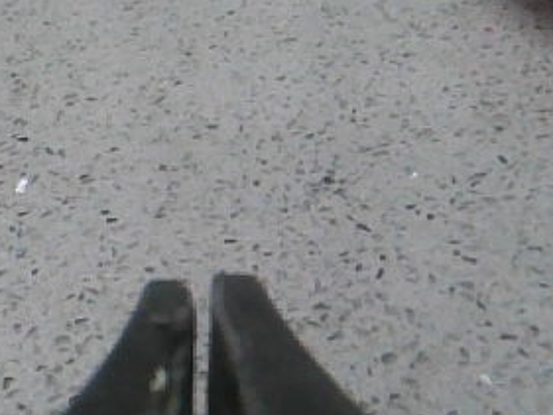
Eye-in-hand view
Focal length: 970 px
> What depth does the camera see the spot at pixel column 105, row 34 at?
approximately 10.8 inches
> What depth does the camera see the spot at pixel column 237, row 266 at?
approximately 7.9 inches
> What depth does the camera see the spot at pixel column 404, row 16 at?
approximately 10.9 inches
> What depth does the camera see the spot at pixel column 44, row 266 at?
approximately 7.9 inches
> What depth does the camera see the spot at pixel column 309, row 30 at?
approximately 10.8 inches
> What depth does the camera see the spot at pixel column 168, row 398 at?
approximately 3.3 inches
